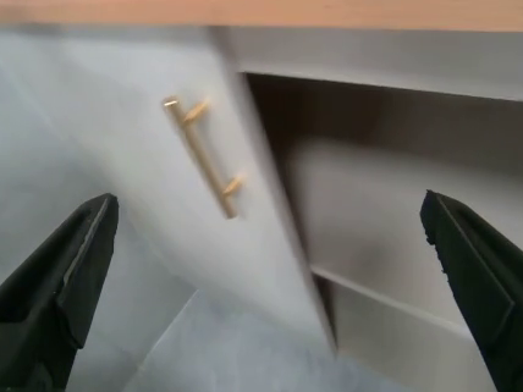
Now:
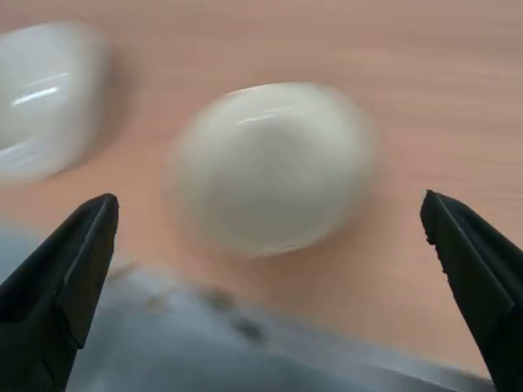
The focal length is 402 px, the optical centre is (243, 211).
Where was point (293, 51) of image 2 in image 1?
out of view
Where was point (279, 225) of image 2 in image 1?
out of view
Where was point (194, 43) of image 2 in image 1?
out of view
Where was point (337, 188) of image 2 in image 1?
out of view
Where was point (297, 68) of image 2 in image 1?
out of view
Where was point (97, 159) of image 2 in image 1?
out of view
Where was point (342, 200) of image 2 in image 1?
out of view
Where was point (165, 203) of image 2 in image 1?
out of view
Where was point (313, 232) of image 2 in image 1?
out of view
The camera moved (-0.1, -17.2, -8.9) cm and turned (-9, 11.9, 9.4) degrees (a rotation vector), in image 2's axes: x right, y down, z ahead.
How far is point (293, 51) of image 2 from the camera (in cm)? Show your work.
Same point in image 1: out of view, so can't triangulate
Depth: about 34.2 cm
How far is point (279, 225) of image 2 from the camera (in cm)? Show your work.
Same point in image 1: out of view, so can't triangulate
Depth: about 25.8 cm
